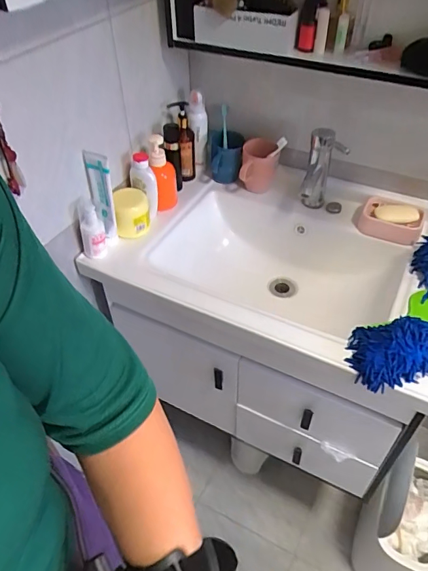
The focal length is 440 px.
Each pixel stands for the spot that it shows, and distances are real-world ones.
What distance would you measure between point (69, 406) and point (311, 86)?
0.878 meters

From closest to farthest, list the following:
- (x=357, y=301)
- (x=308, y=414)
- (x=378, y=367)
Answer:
(x=378, y=367)
(x=308, y=414)
(x=357, y=301)

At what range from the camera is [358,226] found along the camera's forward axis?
97.4cm

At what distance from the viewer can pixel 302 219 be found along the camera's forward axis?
40.64 inches

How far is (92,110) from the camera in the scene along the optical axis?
803 mm

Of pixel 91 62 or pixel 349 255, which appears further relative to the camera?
pixel 349 255

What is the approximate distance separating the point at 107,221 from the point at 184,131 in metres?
0.309

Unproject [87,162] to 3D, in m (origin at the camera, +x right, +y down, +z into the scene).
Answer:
(-0.237, -0.231, 0.824)

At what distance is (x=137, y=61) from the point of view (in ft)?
2.878

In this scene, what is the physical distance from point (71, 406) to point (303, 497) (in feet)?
3.859

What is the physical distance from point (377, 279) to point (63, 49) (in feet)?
2.446

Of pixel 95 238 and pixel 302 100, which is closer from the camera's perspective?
pixel 95 238

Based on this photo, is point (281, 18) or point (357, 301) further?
point (357, 301)

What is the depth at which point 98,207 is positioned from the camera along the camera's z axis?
88.2cm

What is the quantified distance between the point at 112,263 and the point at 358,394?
0.521 m

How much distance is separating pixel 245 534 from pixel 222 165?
990mm

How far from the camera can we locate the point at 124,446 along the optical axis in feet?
1.135

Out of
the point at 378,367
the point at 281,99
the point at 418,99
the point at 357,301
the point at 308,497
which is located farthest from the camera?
the point at 308,497

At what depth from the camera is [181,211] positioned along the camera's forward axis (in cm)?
106.6

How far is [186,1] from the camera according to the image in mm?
879

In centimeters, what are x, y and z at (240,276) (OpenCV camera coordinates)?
(6.4, -2.1, 106.3)

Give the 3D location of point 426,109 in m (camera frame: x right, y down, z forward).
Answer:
(0.373, -0.308, 0.772)

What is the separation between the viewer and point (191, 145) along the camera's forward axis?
108.2 centimetres
